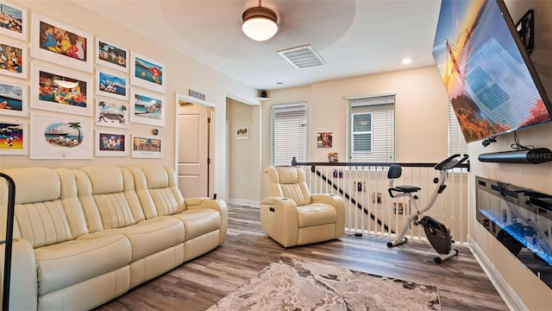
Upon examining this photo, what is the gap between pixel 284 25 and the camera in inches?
117

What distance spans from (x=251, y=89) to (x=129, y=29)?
9.38 feet

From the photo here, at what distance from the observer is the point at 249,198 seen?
20.5 feet

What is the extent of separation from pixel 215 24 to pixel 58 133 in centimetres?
205

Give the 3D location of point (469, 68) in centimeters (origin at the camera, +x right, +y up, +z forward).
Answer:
(142, 63, 186)

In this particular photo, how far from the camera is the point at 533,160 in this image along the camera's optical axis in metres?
1.44

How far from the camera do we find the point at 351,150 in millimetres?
5113

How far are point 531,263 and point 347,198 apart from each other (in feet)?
10.9

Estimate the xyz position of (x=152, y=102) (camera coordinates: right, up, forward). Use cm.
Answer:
(-172, 74, 353)

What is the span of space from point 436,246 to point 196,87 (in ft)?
13.3

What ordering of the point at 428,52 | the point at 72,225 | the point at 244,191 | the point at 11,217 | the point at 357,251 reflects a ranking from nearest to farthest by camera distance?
1. the point at 11,217
2. the point at 72,225
3. the point at 357,251
4. the point at 428,52
5. the point at 244,191

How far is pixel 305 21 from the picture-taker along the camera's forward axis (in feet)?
9.44

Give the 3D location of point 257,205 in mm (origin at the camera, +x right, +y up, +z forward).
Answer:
(-446, -1192, 6113)

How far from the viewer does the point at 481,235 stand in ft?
9.29

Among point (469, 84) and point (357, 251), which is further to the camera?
point (357, 251)

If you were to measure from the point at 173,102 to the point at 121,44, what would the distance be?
0.97 metres

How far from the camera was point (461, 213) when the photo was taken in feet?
12.0

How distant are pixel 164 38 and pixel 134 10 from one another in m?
0.64

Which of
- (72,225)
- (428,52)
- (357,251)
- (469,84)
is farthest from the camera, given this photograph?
(428,52)

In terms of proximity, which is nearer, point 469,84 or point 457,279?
point 469,84

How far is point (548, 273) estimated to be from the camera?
4.55ft

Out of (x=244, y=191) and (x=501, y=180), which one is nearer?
(x=501, y=180)

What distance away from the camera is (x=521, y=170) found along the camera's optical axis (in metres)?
1.81
